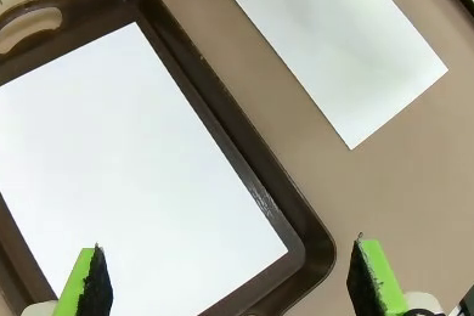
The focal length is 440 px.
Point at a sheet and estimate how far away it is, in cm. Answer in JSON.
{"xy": [101, 156], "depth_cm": 42.1}
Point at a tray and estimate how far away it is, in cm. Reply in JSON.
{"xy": [123, 1], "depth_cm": 48.6}
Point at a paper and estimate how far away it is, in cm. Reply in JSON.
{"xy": [349, 46], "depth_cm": 53.0}
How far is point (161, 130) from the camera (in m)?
0.44
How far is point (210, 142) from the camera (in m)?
0.45
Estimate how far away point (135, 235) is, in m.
0.40
